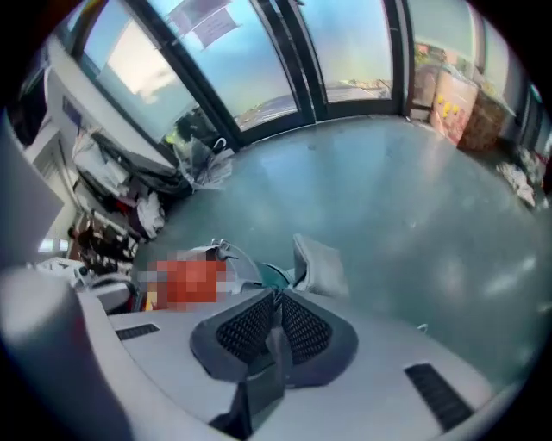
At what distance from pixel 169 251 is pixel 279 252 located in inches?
41.12

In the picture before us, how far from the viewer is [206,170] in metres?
1.172

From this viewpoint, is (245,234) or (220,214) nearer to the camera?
(245,234)

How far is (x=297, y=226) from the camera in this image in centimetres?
60.6

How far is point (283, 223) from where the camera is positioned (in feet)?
2.112

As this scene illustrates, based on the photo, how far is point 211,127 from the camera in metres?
1.128

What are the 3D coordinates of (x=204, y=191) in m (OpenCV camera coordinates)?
(-0.662, -0.311, 1.124)

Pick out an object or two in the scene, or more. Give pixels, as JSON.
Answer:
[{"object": "bag", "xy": [319, 267]}]

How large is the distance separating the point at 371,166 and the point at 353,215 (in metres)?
0.339

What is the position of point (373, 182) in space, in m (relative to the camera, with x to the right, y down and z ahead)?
(0.490, -0.212, 0.543)

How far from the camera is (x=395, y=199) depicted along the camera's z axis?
46.6 cm

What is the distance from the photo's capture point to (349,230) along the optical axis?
497 mm

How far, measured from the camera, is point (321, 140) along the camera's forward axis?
0.821m

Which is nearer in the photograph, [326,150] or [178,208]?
[326,150]

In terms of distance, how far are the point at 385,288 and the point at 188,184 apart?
1694 millimetres

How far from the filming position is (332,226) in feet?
1.766

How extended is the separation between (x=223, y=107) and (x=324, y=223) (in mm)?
1261

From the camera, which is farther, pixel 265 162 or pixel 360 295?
pixel 265 162
